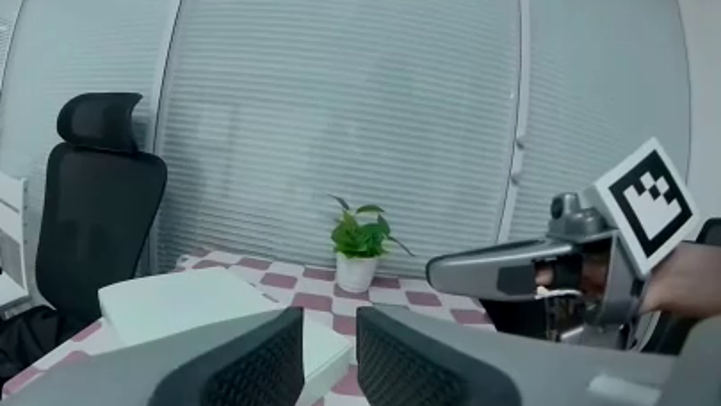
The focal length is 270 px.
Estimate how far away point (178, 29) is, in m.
0.728
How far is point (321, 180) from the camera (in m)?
0.740
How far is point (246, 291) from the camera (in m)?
0.441
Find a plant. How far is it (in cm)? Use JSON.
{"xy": [355, 239], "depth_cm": 62.4}
